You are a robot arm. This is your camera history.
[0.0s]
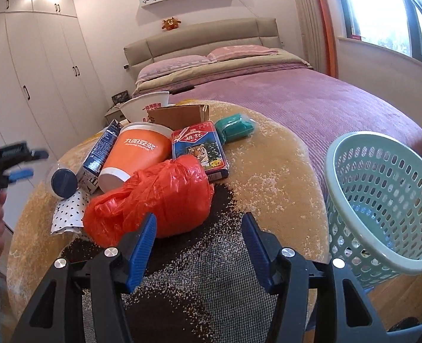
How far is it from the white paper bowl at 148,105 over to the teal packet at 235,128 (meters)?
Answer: That's roughly 0.151 m.
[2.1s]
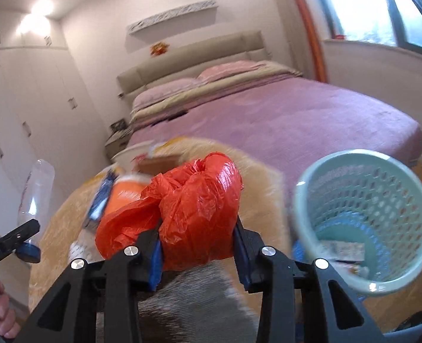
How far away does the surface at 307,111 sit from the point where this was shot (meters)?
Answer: Maybe 0.834 m.
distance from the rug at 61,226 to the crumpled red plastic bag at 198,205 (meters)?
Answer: 0.447 m or so.
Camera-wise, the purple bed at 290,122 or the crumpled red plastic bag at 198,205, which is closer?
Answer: The crumpled red plastic bag is closer to the camera.
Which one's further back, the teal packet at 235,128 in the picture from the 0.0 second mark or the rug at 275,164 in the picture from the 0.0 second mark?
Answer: The teal packet is deeper.
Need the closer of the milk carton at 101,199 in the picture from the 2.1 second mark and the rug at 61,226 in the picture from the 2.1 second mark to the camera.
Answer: The nearer one is the milk carton.
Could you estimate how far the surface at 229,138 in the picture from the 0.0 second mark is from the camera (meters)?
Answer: The camera is 0.244 m from the surface at 229,138 in the picture from the 0.0 second mark.
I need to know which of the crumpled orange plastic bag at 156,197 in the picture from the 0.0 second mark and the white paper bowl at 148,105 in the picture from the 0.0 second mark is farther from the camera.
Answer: The white paper bowl is deeper.
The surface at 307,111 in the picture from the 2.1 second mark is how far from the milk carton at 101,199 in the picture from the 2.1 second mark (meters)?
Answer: My estimate is 0.968 m.
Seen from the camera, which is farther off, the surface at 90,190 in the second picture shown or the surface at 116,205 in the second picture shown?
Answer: Farther: the surface at 90,190 in the second picture shown
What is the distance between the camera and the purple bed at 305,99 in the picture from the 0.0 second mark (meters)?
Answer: I'd estimate 0.811 m.
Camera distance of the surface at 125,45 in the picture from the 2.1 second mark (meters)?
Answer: 1.688 m, roughly.
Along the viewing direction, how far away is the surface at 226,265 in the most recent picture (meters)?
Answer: Roughly 0.181 m.
